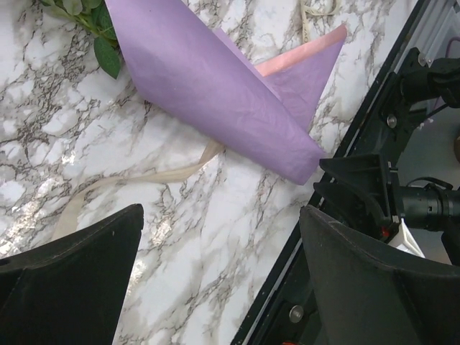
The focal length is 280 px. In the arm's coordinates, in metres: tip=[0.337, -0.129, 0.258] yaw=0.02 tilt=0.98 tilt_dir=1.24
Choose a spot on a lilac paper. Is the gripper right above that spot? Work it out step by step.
Lilac paper: pixel (182, 68)
Going straight down, the gripper lands at: (143, 194)
Gap right in the image ≈ 0.025 m
Gap up in the image ≈ 0.136 m
Image right, in the arm's axes = (cos(yaw), sin(yaw)) = (cos(0.02), sin(0.02)) = (1.000, 0.020)
Image up, in the arm's axes = (-sin(yaw), cos(yaw)) = (-0.020, 1.000)
Move = gap right × image right + gap up × image up = 0.025 × (1.000, 0.020) + 0.136 × (-0.020, 1.000) = (0.022, 0.137) m
Goal = tip + move = (0.337, -0.129) + (0.022, 0.137) = (0.359, 0.008) m
Distance to move = √(0.022² + 0.137²) = 0.139 m
Lined up (within 0.02 m)? 0.139 ≥ 0.02, so no
